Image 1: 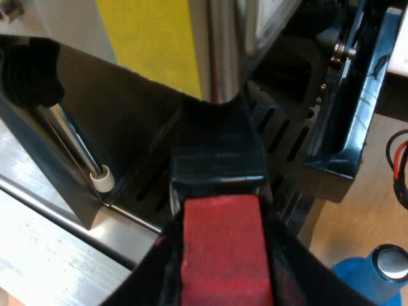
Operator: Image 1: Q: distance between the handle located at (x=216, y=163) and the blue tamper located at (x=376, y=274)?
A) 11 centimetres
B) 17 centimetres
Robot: B
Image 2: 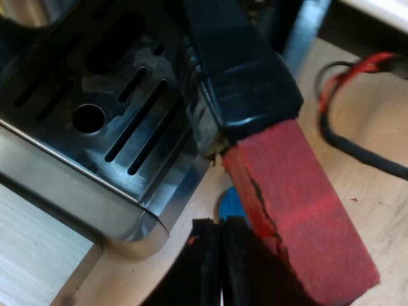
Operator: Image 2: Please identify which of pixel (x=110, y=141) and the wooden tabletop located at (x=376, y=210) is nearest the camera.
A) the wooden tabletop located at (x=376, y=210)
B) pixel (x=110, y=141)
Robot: B
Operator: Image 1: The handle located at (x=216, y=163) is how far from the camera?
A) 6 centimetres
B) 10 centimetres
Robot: B
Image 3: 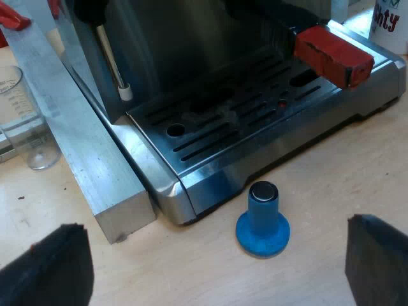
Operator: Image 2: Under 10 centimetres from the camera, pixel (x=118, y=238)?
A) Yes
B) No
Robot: B
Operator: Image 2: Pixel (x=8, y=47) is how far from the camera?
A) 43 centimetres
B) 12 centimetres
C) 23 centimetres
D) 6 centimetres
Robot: C
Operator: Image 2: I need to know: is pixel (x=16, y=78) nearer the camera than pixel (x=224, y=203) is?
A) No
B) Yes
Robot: B
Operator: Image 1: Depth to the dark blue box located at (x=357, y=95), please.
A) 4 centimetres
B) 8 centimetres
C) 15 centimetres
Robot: C
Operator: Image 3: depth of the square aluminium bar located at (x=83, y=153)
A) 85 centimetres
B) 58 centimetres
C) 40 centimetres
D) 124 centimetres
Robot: C
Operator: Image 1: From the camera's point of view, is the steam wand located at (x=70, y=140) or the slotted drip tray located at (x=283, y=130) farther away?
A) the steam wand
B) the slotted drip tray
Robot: B
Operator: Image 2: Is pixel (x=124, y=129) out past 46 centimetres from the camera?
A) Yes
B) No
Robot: B
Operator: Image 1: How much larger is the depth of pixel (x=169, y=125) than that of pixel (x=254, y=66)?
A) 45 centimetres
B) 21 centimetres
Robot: B
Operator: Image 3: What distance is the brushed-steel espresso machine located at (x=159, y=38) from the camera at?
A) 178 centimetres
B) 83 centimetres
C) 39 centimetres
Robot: C
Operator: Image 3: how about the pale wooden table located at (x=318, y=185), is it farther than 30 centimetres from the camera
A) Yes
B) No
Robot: A
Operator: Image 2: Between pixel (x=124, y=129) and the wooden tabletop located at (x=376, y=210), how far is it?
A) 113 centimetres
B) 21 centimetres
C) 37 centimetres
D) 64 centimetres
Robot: B
